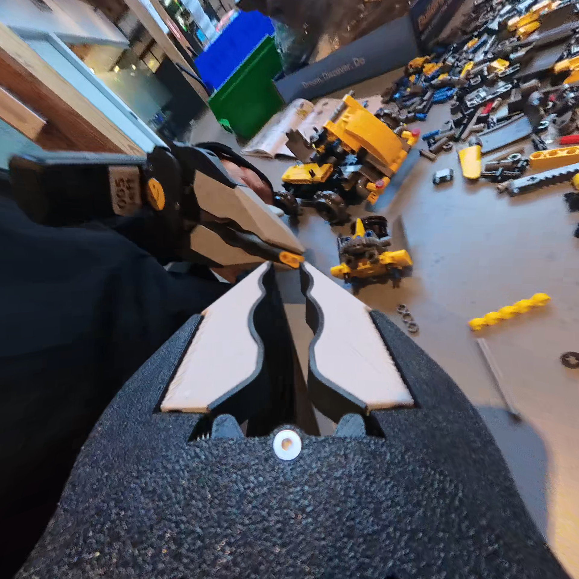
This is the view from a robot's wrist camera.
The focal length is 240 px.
Question: what depth is the spot at [492, 540] at
Answer: About 1.6 inches.

Question: 2.9 inches: is the spot at [33, 409] farther than that from the camera? (yes/no)
Answer: Yes.

Question: Would you say the spot at [405, 20] lies more than 6 inches from where the camera is? (yes/no)
Answer: Yes.

Question: distance camera the spot at [422, 317]
Answer: About 6.6 inches.

Question: If I'm looking through this camera, how far away is the spot at [208, 243]?
Answer: About 7.8 inches.

Question: From the camera, how far is the spot at [11, 93]?
Answer: About 27.6 inches.

